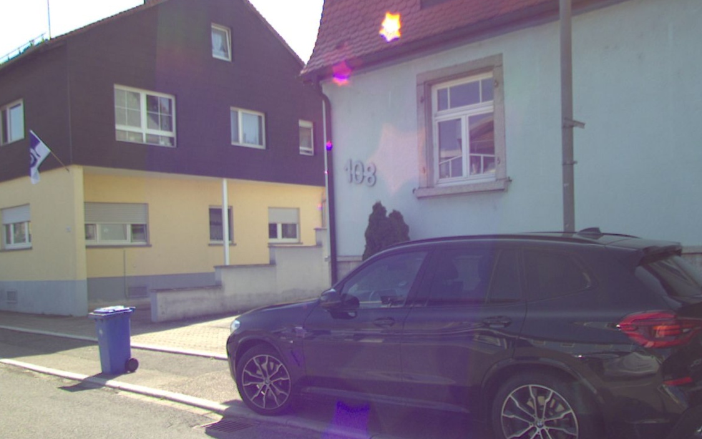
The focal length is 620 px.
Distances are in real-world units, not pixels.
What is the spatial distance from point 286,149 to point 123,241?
7292 mm

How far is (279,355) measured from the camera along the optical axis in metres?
5.99

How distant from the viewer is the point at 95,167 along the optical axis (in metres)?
17.2

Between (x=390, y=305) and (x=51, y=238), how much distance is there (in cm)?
1479

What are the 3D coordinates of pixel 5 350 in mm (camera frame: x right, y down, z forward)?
(-6649, 2435, 11390)

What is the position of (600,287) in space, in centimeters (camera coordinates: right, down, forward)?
(165, 45, 426)

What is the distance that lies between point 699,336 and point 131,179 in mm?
18239

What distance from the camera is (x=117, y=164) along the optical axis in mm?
17809

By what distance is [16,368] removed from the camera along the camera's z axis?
9580mm

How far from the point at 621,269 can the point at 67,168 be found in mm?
16130

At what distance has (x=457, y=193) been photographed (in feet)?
31.8

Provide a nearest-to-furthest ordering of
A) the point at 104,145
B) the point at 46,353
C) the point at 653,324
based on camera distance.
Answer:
1. the point at 653,324
2. the point at 46,353
3. the point at 104,145

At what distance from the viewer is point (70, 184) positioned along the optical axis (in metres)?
16.8

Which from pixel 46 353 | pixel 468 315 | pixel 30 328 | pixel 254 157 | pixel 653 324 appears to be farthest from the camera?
pixel 254 157

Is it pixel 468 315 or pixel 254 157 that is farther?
pixel 254 157

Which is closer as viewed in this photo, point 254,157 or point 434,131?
point 434,131

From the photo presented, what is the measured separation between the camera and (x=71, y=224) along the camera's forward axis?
55.2 feet

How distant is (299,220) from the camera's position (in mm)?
24139

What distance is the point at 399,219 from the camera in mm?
9991

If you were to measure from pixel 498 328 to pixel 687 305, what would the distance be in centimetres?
116

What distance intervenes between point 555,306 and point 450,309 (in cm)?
89

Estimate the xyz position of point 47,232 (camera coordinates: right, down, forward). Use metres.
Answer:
(-8.89, 0.36, 17.63)

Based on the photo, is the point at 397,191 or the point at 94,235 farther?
the point at 94,235
